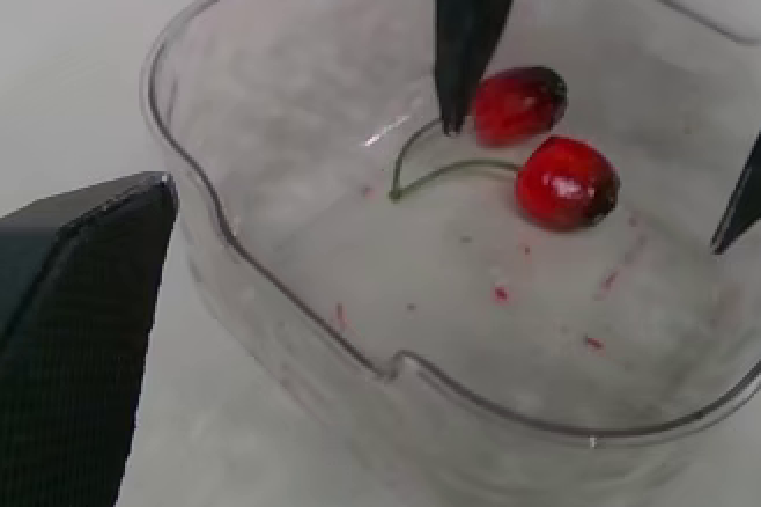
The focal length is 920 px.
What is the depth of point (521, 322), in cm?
24.8
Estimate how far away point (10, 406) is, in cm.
6.2
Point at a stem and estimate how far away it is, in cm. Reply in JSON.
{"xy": [477, 163], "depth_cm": 28.5}
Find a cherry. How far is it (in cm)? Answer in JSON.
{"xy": [519, 100], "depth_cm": 28.3}
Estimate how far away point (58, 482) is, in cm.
6.9
